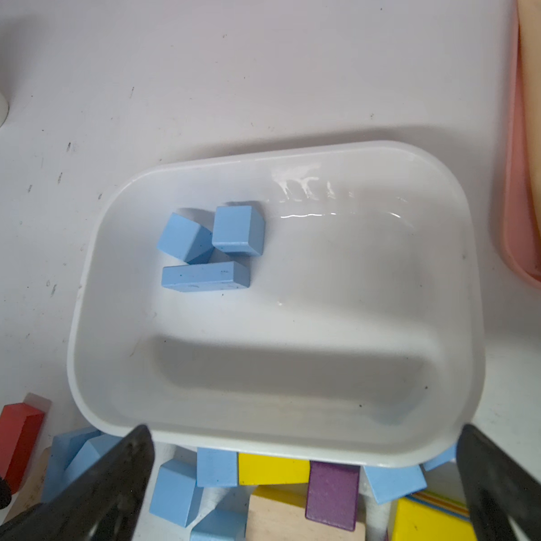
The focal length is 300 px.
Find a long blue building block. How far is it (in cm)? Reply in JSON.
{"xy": [213, 277], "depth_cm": 22.3}
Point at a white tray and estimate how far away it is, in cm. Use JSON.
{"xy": [329, 365], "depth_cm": 21.9}
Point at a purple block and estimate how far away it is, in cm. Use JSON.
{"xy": [332, 485], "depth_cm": 17.8}
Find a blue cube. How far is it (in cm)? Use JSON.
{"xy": [176, 497], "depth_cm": 20.9}
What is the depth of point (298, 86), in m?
0.287
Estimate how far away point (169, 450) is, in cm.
23.4
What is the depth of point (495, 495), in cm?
7.6
